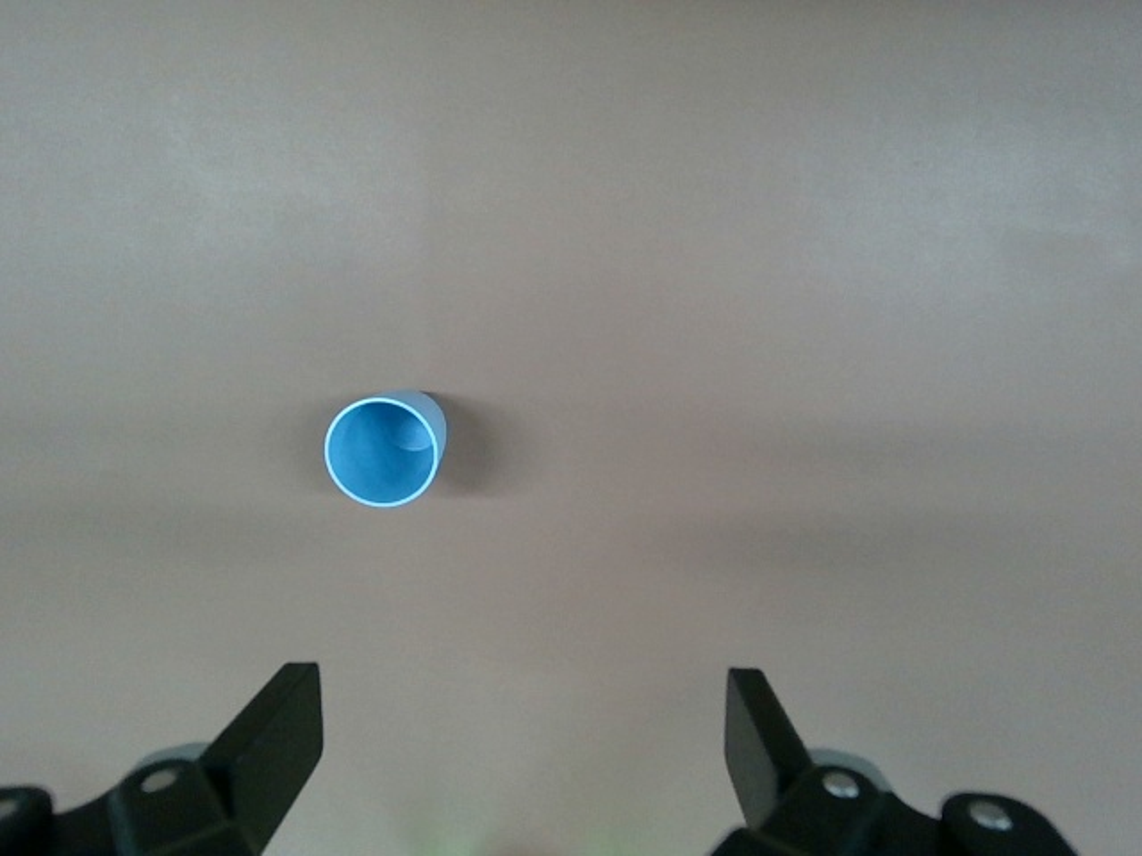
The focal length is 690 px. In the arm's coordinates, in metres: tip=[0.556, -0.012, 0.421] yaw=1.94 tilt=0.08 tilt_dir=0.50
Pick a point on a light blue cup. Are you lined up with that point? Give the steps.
Light blue cup: at (386, 441)
Where the gripper would land: (552, 405)
Error right in the picture: about -0.138 m
Error up in the picture: about -0.026 m
Picture right, in the arm's axes = (cos(yaw), sin(yaw)) = (cos(1.94), sin(1.94)) = (-0.361, 0.933)
Picture up, in the arm's axes = (-sin(yaw), cos(yaw)) = (-0.933, -0.361)
Move = error right * picture right + error up * picture up = -0.138 * (-0.361, 0.933) + (-0.026) * (-0.933, -0.361) = (0.074, -0.119) m
Target = tip + move = (0.556, -0.012) + (0.074, -0.119) = (0.630, -0.131) m
Length of the move = sqrt(0.074^2 + (-0.119)^2) = 0.140 m
Lined up (within 0.02 m)? 0.140 >= 0.02, so no
